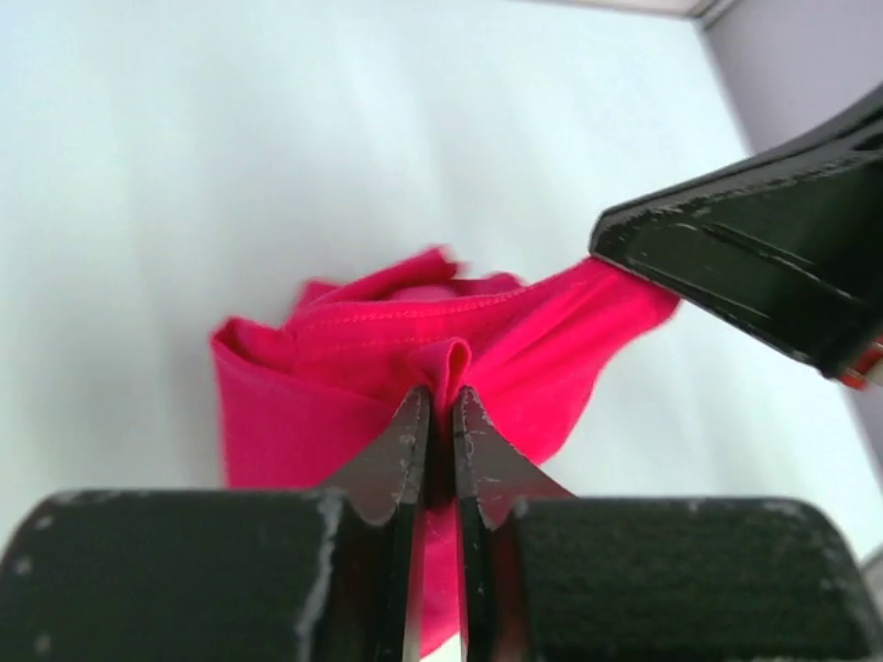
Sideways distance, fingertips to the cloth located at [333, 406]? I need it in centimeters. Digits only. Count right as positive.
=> -3.2
